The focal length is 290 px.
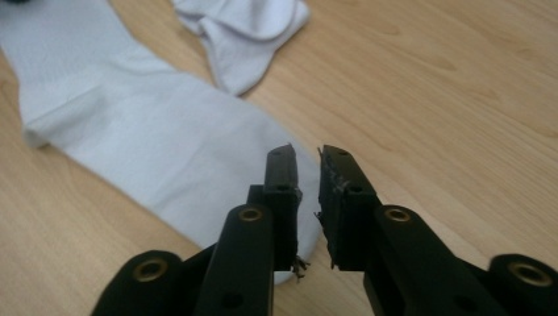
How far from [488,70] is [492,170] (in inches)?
3.40

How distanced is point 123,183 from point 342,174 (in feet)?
0.420

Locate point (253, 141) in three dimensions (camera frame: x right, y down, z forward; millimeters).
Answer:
(-15, -10, 175)

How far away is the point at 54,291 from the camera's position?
0.135m

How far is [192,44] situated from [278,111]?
0.078 m

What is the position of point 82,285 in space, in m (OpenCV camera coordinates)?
(-0.095, 0.062, 0.137)

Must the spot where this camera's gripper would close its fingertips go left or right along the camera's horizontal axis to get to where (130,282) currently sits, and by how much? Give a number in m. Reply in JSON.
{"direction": "left", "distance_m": 0.037}

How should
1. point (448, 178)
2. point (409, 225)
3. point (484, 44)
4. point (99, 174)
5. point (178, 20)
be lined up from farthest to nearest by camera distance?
point (484, 44) → point (178, 20) → point (448, 178) → point (99, 174) → point (409, 225)

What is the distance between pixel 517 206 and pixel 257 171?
165 mm

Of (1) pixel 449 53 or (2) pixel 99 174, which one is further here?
(1) pixel 449 53

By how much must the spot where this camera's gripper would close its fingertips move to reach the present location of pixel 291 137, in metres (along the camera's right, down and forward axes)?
(-0.001, -0.019, 0.067)

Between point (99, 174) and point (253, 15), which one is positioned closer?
point (99, 174)

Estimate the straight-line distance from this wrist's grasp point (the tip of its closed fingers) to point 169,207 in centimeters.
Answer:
8.3

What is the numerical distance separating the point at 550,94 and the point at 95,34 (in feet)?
1.094

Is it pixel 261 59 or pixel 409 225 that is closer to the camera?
pixel 409 225

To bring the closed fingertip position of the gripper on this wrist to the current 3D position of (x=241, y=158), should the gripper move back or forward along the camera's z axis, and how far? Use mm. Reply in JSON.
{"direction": "forward", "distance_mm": 58}

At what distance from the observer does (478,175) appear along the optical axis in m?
0.184

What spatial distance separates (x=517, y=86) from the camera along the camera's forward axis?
0.217m

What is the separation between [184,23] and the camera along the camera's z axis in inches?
7.60

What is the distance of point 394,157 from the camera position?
182 mm

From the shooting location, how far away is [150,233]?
14.9cm

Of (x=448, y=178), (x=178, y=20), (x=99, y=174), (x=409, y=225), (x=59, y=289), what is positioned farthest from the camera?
(x=178, y=20)

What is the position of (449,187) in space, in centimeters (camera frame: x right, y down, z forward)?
(10.7, 1.9, 17.8)

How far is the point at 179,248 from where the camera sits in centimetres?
14.8

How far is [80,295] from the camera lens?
135mm

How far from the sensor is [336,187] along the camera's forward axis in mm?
80

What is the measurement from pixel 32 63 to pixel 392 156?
0.764 feet
